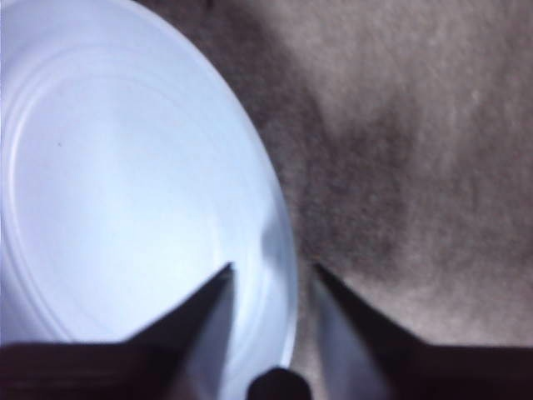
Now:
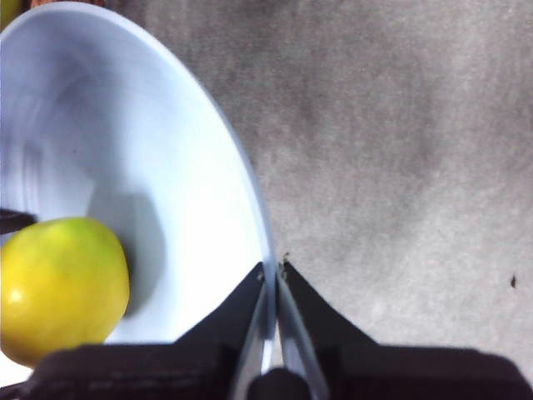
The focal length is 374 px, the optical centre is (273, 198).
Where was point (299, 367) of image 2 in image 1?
on the gripper
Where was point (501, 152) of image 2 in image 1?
[434, 240]
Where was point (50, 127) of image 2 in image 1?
out of view
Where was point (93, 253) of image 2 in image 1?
out of view
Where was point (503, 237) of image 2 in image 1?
hidden
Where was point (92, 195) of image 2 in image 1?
out of view
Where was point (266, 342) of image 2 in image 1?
moved
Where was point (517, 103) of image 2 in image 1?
[454, 173]
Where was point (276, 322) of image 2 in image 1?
on the gripper
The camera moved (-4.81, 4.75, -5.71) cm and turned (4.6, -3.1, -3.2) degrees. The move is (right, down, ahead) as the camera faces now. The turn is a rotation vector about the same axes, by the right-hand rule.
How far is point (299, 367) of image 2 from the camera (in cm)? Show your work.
Same point in image 1: it moves with the camera, so can't triangulate
Estimated depth ≈ 9.1 cm
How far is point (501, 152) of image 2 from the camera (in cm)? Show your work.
Same point in image 1: (434, 240)
Lens distortion: small
With the camera's turn undone = (434, 240) rotated by (-4.6, 3.1, 3.2) degrees = (457, 282)
Shift in y = 282 - 152 = 130 px
Pixels from centre = 282 - 198 = 84 px
Depth = (focal length * move down - pixels from centre * move ahead) / shift = (374 * 4.75 - 84 * (-5.71)) / 130 = (1776.5 - (-479.64)) / 130 = 2256.14 / 130 = 17.4 cm
